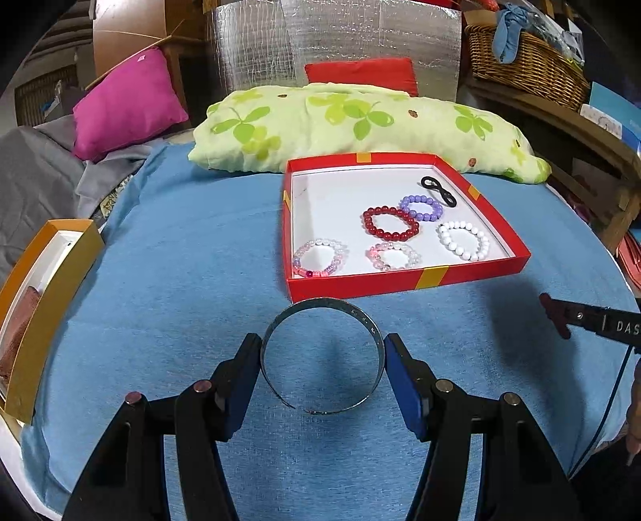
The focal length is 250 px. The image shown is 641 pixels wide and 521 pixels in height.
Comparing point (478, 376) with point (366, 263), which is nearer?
point (478, 376)

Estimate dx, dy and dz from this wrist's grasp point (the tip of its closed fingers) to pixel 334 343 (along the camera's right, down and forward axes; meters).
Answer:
(0.011, 0.019, 0.059)

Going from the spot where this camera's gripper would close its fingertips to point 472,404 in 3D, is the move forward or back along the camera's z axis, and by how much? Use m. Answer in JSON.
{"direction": "back", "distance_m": 0.066}

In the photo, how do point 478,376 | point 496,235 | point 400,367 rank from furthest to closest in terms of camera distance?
point 496,235, point 478,376, point 400,367

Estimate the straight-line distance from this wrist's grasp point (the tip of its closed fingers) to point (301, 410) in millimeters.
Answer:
66

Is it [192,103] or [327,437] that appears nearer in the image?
[327,437]

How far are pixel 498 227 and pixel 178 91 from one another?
97.3 cm

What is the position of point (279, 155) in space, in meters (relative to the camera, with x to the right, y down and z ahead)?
(-0.069, -0.201, 0.373)

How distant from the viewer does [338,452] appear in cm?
13.2

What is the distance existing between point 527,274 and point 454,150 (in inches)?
10.79

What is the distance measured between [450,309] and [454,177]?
0.255 meters

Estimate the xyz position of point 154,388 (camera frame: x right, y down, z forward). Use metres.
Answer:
(-0.144, 0.098, 0.160)

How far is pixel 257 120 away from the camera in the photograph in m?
0.356

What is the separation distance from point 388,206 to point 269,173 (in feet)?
0.773

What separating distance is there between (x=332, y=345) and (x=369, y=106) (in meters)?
0.399

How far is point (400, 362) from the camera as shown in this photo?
0.303 ft

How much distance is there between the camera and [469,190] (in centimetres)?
30.3

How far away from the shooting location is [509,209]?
0.315 m

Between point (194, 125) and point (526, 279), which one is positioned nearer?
point (526, 279)

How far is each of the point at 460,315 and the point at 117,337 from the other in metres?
0.346

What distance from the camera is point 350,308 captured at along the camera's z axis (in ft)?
0.445

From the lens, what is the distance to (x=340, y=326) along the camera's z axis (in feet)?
0.659

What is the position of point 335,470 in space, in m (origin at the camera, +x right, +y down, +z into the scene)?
(0.010, 0.128, 0.124)

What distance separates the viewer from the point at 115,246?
1.002 ft

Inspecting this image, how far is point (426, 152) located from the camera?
1.236ft

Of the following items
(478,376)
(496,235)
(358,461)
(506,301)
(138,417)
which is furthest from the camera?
(496,235)

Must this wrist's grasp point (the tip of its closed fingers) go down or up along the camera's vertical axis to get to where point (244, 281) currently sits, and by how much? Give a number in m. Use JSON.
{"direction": "up", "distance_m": 0.028}
